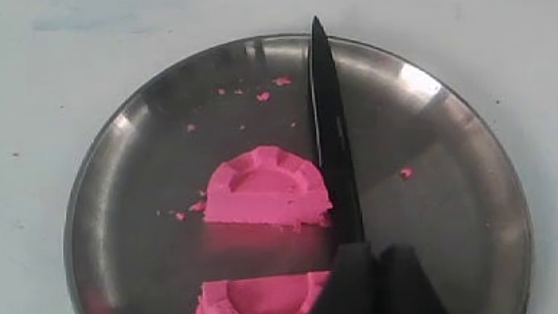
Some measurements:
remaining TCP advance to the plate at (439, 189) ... 298 mm
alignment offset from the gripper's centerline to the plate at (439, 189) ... Right 42 mm, down 133 mm
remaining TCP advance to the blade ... 303 mm
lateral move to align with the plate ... Right 42 mm
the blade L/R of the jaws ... Left
